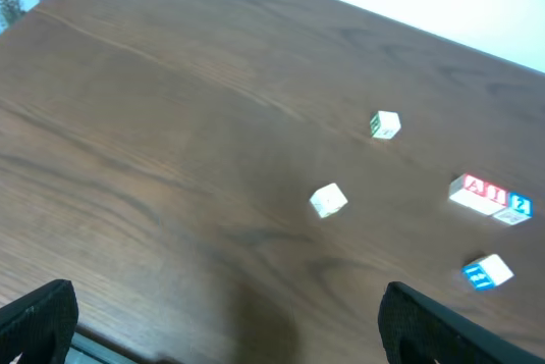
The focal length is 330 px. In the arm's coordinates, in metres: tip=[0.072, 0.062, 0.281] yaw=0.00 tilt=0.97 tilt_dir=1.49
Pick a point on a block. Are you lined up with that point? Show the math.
Block: pixel (486, 272)
Going straight down, the gripper lands at: (189, 346)
Error right in the picture ≈ 0.350 m
Error up in the picture ≈ 0.083 m
Picture right, in the arm's axes = (cos(yaw), sin(yaw)) = (cos(0.00), sin(0.00)) = (1.000, 0.000)
Picture up, in the arm's axes = (-sin(yaw), cos(yaw)) = (0.000, 1.000)
Move = error right × picture right + error up × picture up = 0.350 × (1.000, 0.000) + 0.083 × (0.000, 1.000) = (0.350, 0.083) m
Goal = tip + move = (0.072, 0.062) + (0.350, 0.083) = (0.422, 0.145) m
Length of the move = √(0.350² + 0.083²) = 0.360 m
Lined up (within 0.02 m)? 0.360 ≥ 0.02, so no
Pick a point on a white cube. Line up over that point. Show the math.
White cube: pixel (328, 200)
Going straight down, the gripper lands at: (189, 346)
Error right in the picture ≈ 0.165 m
Error up in the picture ≈ 0.170 m
Picture right, in the arm's axes = (cos(yaw), sin(yaw)) = (cos(0.00), sin(0.00)) = (1.000, 0.000)
Picture up, in the arm's axes = (-sin(yaw), cos(yaw)) = (0.000, 1.000)
Move = error right × picture right + error up × picture up = 0.165 × (1.000, 0.000) + 0.170 × (0.000, 1.000) = (0.165, 0.170) m
Goal = tip + move = (0.072, 0.062) + (0.165, 0.170) = (0.237, 0.232) m
Length of the move = √(0.165² + 0.170²) = 0.237 m
Already lined up (within 0.02 m)? 0.237 ≥ 0.02, so no
